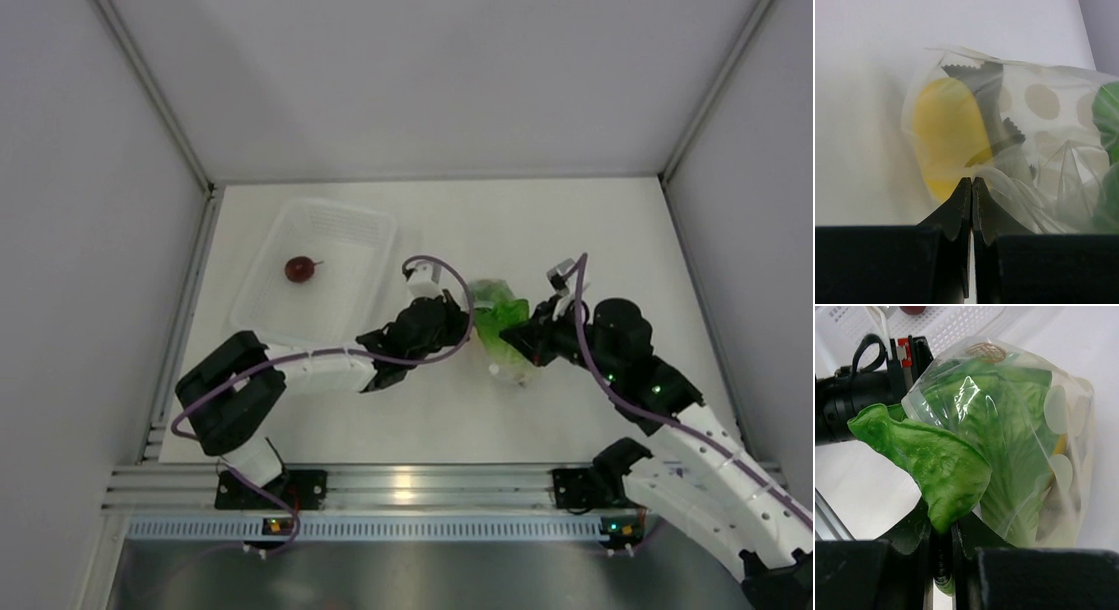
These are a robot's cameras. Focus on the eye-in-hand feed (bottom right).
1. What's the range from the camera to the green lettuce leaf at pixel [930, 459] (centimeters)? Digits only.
8.5
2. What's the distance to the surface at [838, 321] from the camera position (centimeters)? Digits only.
49.0
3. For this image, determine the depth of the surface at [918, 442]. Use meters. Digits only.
0.086
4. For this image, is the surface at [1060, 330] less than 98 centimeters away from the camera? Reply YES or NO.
YES
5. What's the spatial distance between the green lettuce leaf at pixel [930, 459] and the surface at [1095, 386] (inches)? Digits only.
13.8
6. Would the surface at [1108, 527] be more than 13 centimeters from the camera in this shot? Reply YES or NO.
YES
